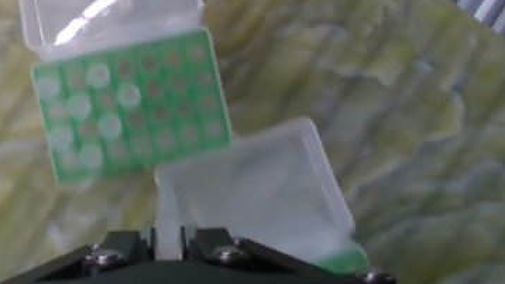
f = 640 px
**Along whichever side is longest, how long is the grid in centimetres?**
About 12.0 centimetres.

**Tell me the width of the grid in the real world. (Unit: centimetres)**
About 8.3 centimetres.

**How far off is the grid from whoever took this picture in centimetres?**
About 42.2 centimetres.

